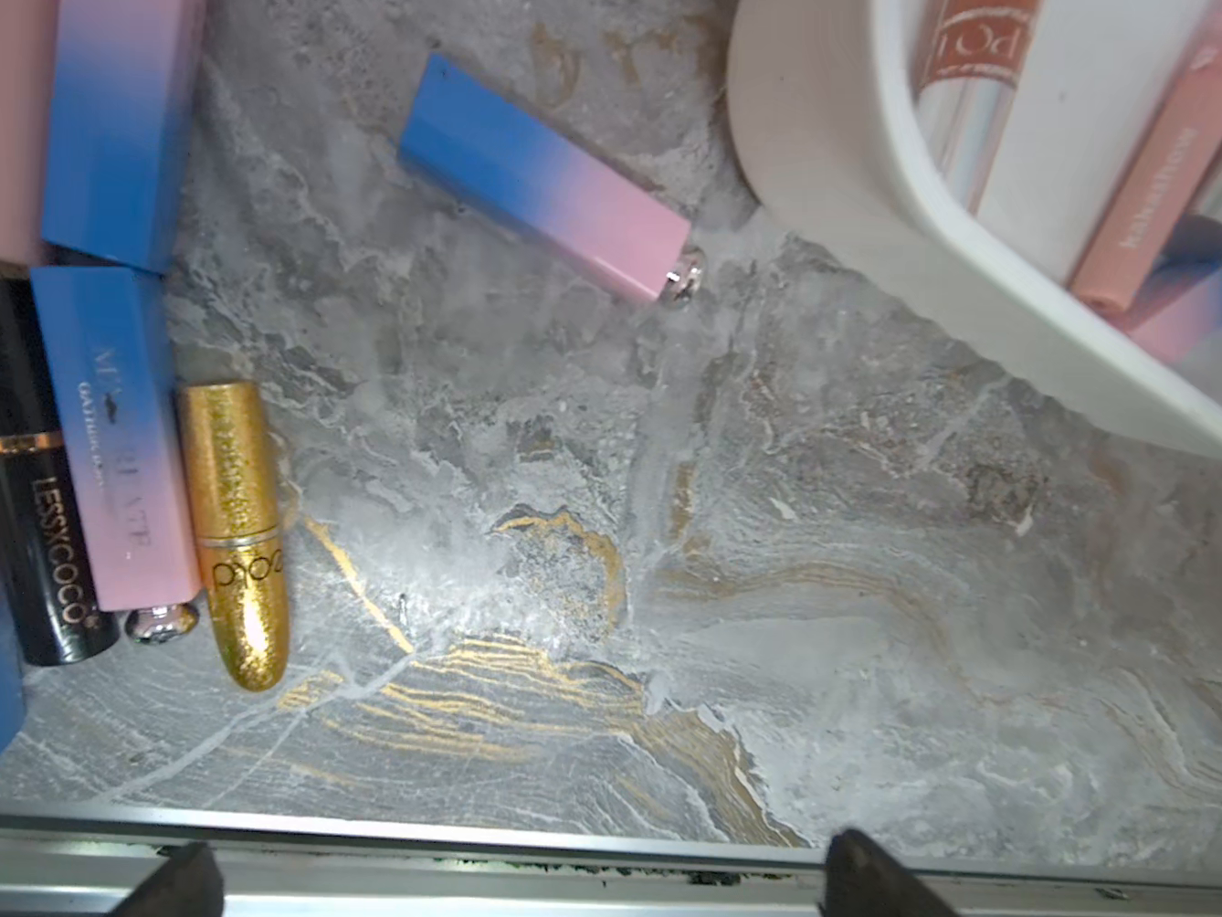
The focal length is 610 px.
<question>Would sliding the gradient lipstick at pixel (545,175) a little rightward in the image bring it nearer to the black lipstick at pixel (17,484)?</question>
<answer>no</answer>
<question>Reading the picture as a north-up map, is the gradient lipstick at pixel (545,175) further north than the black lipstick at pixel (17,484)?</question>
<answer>yes</answer>
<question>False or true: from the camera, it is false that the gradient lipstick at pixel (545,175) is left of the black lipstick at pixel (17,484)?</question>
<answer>true</answer>
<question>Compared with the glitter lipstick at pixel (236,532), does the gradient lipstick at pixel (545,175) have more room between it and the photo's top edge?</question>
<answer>no</answer>
